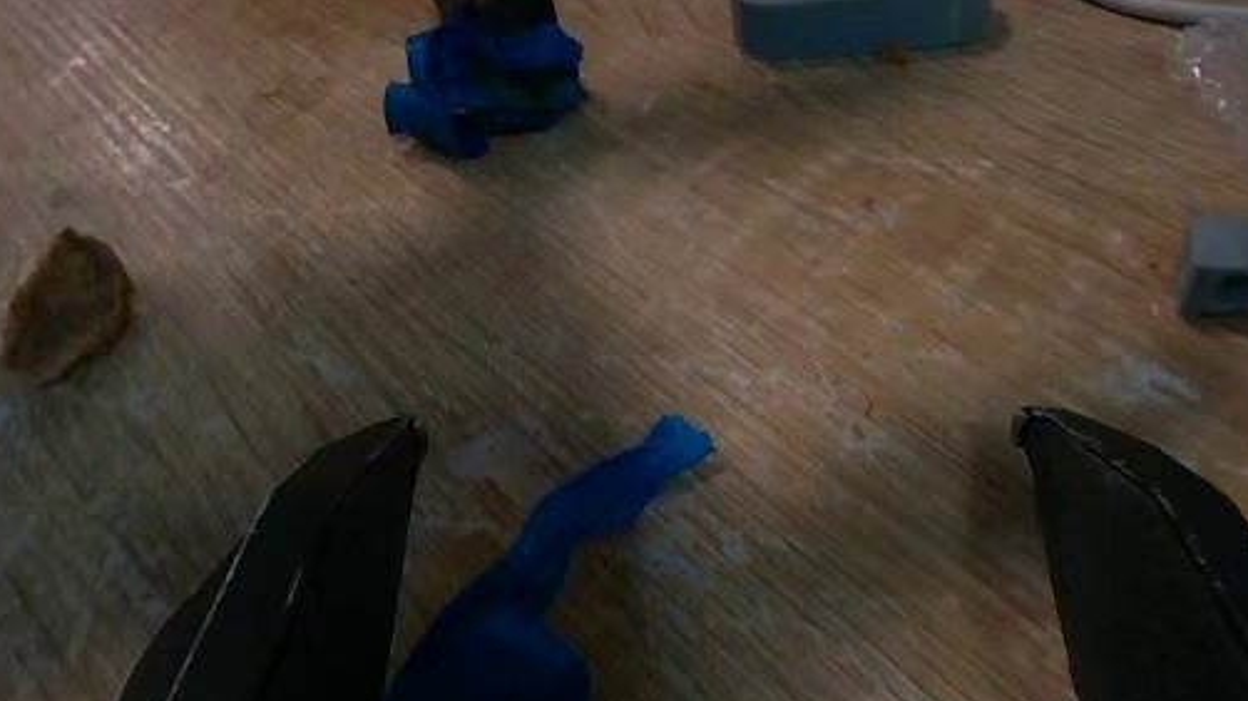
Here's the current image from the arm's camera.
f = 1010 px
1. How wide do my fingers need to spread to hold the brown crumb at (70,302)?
I'd estimate 1.7 centimetres.
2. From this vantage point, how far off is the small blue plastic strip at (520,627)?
Approximately 10.5 centimetres.
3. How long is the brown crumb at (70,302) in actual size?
Somewhere around 2.5 centimetres.
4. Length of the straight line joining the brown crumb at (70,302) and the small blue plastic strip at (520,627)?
Approximately 9.6 centimetres.
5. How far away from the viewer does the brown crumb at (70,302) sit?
15.4 centimetres.
